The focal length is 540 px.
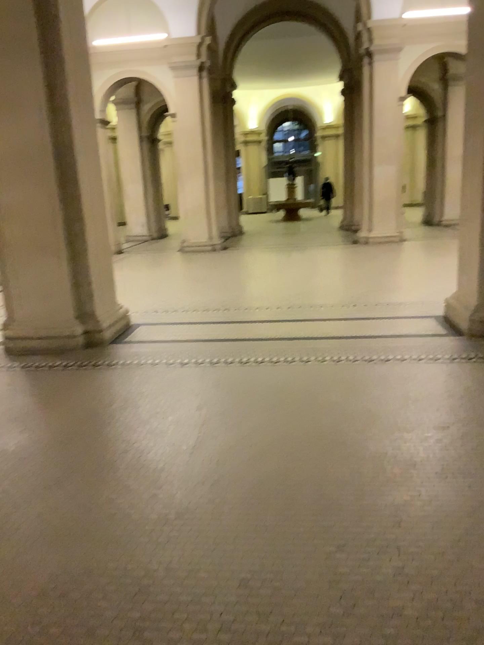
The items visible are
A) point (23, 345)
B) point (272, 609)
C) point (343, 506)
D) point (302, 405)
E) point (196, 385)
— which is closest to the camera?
point (272, 609)

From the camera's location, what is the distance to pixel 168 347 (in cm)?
487

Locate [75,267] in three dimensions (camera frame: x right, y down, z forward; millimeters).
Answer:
(-1508, -441, 4898)

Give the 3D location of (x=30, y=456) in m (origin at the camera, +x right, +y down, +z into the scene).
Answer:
(-1.16, 0.77, 2.95)

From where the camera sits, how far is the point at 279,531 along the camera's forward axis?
2189mm

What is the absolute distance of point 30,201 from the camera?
4746 millimetres

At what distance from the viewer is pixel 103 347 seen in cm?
498

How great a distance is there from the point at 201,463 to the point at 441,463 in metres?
1.20

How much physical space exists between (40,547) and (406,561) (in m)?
1.43

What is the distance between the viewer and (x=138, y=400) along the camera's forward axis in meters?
3.68

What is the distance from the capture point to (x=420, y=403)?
3.44 m

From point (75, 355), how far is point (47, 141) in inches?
74.9

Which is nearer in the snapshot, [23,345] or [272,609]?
[272,609]

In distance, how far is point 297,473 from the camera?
264 cm

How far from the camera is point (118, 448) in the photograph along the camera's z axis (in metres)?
2.98

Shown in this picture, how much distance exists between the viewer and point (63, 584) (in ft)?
6.37

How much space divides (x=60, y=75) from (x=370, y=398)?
3.80 metres

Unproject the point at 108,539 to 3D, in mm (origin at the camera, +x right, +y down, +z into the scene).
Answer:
(-541, 914, 2191)

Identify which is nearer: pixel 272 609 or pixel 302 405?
pixel 272 609

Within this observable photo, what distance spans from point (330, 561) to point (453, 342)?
3.21 metres

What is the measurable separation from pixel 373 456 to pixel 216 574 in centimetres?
115

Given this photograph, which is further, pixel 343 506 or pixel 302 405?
pixel 302 405

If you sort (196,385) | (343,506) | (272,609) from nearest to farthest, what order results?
(272,609), (343,506), (196,385)
